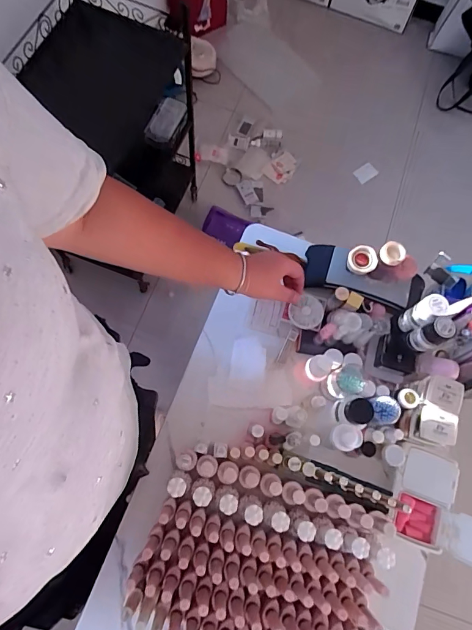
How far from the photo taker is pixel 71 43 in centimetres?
101.5

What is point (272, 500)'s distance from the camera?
0.579 meters

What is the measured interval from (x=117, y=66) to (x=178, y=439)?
0.923 meters

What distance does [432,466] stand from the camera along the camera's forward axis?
1.994ft

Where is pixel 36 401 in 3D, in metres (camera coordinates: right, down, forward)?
(-0.132, 0.057, 0.265)

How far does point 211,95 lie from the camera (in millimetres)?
1743

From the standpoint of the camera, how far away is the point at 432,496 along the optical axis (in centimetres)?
59.7

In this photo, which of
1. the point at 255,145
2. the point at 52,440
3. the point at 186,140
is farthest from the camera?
the point at 255,145

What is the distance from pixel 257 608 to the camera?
0.525 m

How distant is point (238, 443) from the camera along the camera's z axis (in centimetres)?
60.1

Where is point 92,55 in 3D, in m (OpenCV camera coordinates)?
(-0.364, -0.654, 1.012)

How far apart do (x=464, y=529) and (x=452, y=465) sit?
3.48 inches

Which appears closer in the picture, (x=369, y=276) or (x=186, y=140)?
(x=369, y=276)

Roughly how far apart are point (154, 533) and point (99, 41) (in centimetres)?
113.1

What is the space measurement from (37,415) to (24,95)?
25.0 cm

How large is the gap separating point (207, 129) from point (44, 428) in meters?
1.737

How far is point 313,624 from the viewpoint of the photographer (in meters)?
0.527

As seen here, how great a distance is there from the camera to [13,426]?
0.247 metres

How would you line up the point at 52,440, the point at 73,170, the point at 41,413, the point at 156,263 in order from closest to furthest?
the point at 41,413 < the point at 52,440 < the point at 73,170 < the point at 156,263

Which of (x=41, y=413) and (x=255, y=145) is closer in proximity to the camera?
(x=41, y=413)

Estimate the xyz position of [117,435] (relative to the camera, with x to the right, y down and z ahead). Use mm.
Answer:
(-121, 124, 411)

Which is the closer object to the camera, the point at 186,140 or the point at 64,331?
the point at 64,331

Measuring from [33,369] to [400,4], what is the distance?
2.183 metres
